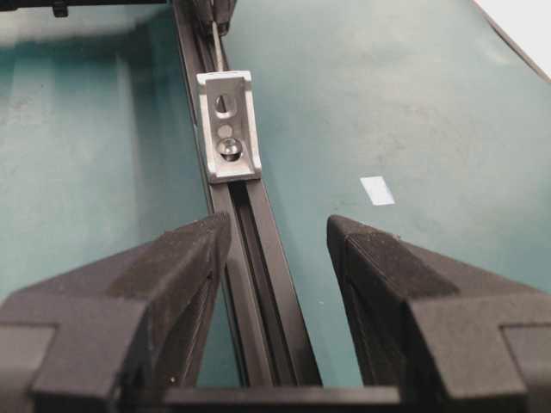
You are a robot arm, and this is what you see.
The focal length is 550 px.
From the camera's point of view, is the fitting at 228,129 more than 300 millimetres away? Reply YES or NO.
NO

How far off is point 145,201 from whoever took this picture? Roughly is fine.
Somewhere near 232 millimetres.

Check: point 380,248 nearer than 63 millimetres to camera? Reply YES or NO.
NO

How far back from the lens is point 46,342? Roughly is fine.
Roughly 89 millimetres from the viewpoint.

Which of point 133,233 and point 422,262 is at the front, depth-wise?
Point 422,262 is closest.

